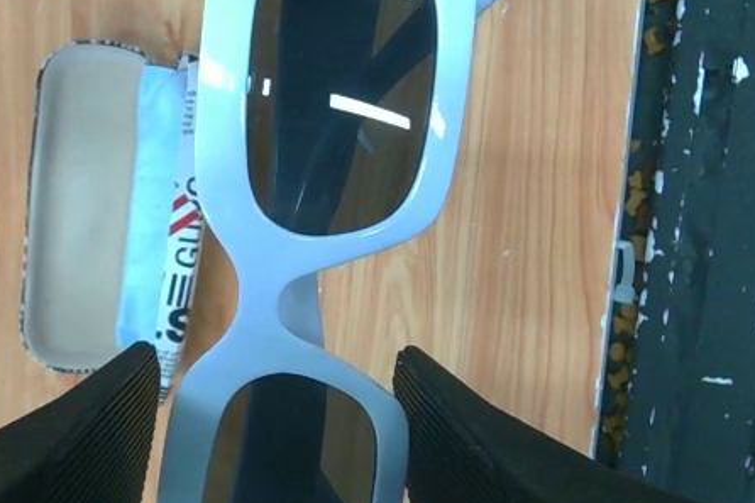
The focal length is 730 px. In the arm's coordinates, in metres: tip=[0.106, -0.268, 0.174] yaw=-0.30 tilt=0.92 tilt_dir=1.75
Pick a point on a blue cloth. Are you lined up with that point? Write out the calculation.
Blue cloth: pixel (165, 83)
Where the gripper would land if it went straight down: (271, 352)
Error right in the image ≈ -0.147 m
Error up in the image ≈ 0.081 m
Image right, in the arm's axes = (cos(yaw), sin(yaw)) = (cos(-0.30), sin(-0.30)) = (0.955, -0.296)
Image up, in the arm's axes = (-sin(yaw), cos(yaw)) = (0.296, 0.955)
Move = error right × image right + error up × image up = -0.147 × (0.955, -0.296) + 0.081 × (0.296, 0.955) = (-0.116, 0.121) m
Target = tip + move = (0.106, -0.268) + (-0.116, 0.121) = (-0.010, -0.147) m
Distance to move = √((-0.116)² + 0.121²) = 0.168 m
Lined up (within 0.02 m)? 0.168 ≥ 0.02, so no
